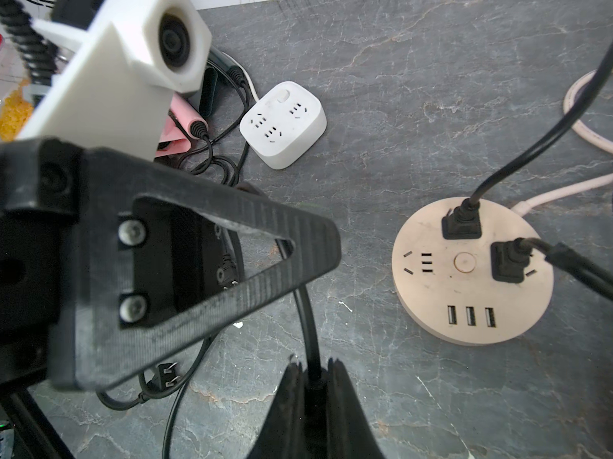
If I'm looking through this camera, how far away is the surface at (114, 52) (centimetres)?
Depth: 9.5 cm.

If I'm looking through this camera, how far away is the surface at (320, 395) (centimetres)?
Depth: 8.1 cm.

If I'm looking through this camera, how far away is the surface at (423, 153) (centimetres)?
Depth: 27.2 cm.

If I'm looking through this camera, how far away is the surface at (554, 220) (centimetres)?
Depth: 20.8 cm.

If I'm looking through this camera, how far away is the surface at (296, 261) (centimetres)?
Depth: 8.5 cm.

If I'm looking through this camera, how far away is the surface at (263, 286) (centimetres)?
Depth: 8.3 cm.

